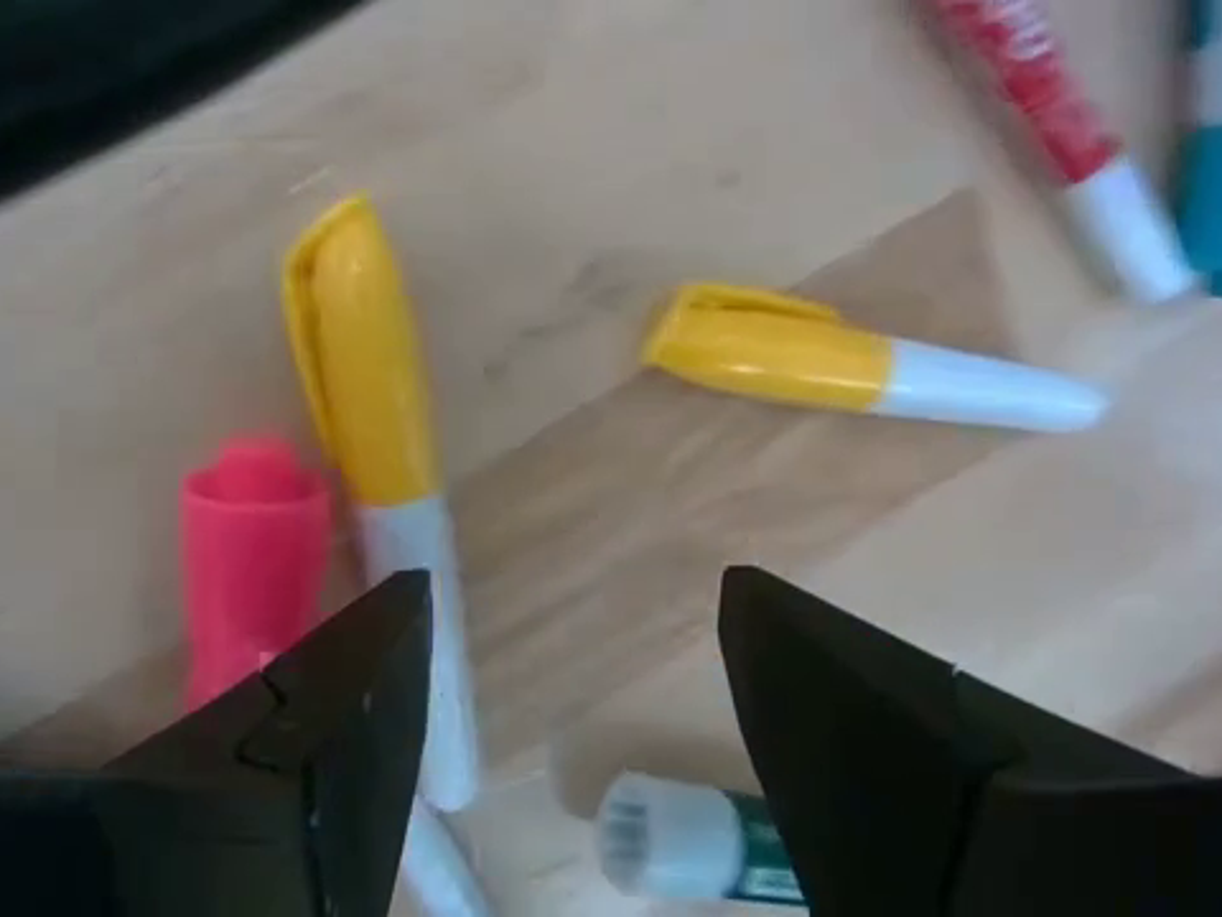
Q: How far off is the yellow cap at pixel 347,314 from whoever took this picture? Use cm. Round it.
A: I'd say 10 cm.
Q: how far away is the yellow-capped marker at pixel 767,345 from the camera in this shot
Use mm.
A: About 118 mm from the camera.
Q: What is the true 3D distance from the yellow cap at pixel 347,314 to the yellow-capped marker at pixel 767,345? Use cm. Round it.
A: Around 6 cm, point to point.
